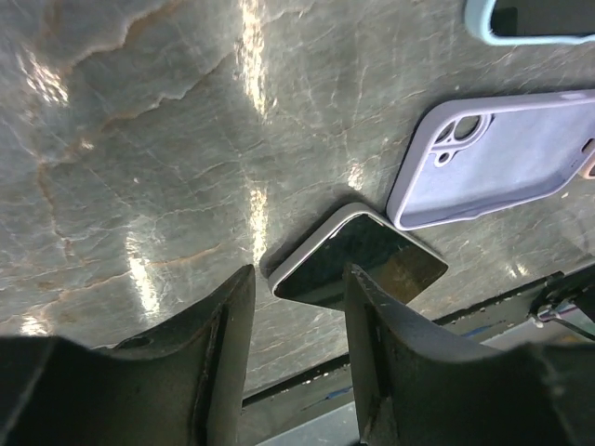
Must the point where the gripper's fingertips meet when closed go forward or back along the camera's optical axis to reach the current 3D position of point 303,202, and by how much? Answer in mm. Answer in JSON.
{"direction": "forward", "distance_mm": 26}

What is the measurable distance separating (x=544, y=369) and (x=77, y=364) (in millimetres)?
46

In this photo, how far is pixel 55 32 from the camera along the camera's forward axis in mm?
94

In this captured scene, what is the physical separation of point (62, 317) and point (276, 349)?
0.150 m

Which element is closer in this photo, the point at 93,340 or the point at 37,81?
the point at 37,81

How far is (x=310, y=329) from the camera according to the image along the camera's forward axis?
0.892 feet

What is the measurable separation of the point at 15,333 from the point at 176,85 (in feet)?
0.436

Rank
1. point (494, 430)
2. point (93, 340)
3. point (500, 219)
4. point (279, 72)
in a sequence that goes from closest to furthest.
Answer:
1. point (494, 430)
2. point (279, 72)
3. point (93, 340)
4. point (500, 219)

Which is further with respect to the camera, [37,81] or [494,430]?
[37,81]

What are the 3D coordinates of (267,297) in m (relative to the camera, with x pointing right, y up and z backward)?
(-0.021, -0.044, -0.219)

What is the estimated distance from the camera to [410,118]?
16.6cm

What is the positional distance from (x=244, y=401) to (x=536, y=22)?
0.328 metres

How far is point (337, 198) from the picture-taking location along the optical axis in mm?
184

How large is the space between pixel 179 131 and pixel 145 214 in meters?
0.038

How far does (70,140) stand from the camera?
0.113 m

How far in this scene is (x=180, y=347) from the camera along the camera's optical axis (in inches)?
2.59

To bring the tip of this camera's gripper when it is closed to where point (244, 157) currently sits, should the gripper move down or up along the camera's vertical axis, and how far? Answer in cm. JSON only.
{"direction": "up", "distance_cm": 4.5}

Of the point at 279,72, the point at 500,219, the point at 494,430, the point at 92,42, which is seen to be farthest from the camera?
the point at 500,219

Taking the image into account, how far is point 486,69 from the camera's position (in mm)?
164

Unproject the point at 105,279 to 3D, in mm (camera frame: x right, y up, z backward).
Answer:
(-86, -24, -158)

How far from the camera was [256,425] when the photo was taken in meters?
0.361

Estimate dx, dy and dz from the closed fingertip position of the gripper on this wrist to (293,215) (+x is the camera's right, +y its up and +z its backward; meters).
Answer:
(-0.003, 0.023, -0.030)

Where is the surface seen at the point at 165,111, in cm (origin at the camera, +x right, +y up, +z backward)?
(-4.5, 3.7, -11.9)

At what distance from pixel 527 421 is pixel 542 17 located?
6.49 inches

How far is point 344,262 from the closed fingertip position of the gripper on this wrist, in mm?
64

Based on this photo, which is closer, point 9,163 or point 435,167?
point 9,163

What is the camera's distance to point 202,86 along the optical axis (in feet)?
0.389
